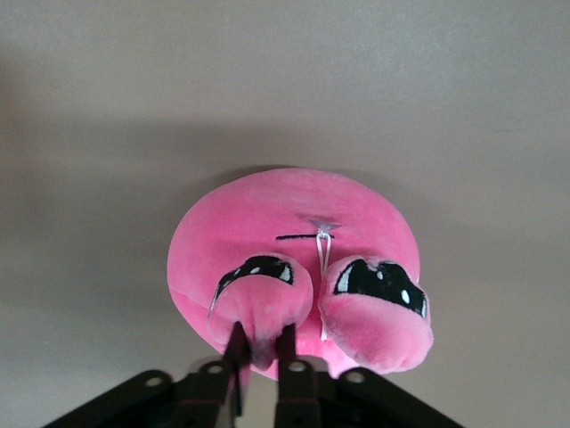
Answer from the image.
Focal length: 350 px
**which is deeper point 130,141 or the toy at 294,215
a) the toy at 294,215
b) point 130,141**
b) point 130,141

**Which one is deeper in the image, point 454,59 or point 158,283?
a) point 454,59
b) point 158,283**
b) point 158,283

**What's the straight distance from the toy at 294,215 over to point 422,17?
a) 76.6cm
b) 38.6cm
c) 9.8cm
d) 19.4cm**
d) 19.4cm

